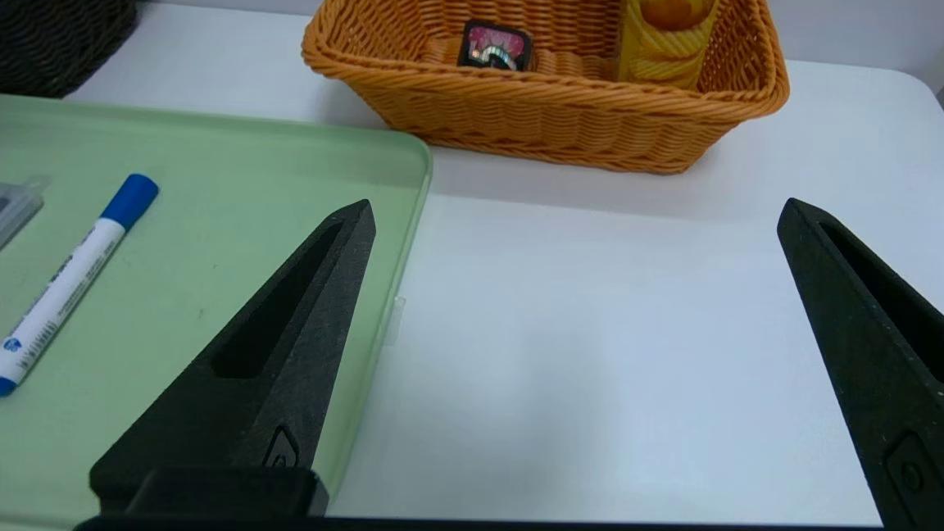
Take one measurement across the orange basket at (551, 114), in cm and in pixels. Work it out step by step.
Physical size ≈ 29.3 cm
Edges: (312, 20), (787, 79)
Size in the image = √((787 − 312)² + (79 − 20)²) = 479 px
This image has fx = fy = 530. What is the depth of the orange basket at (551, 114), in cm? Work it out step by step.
Depth = focal length × physical size / size in the image = 530 × 29.3 / 479 = 32.4 cm
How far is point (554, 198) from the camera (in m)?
0.364
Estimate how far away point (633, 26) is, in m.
0.358
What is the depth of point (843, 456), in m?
0.262
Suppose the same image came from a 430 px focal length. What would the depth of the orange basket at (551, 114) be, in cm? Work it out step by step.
Depth = focal length × physical size / size in the image = 430 × 29.3 / 479 = 26.3 cm
